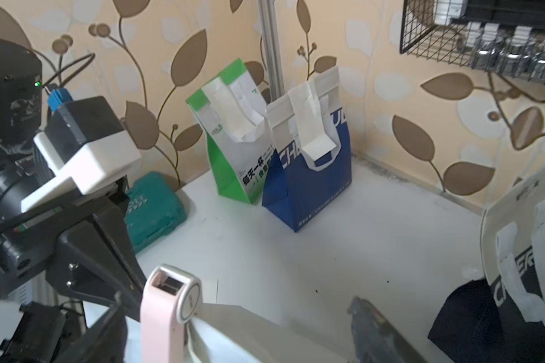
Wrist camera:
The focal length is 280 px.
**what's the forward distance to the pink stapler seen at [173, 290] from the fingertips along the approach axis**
about 6.4 cm

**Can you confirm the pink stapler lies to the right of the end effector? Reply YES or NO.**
NO

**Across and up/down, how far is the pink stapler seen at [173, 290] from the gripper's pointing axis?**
left by 4.0 cm / down by 6.2 cm

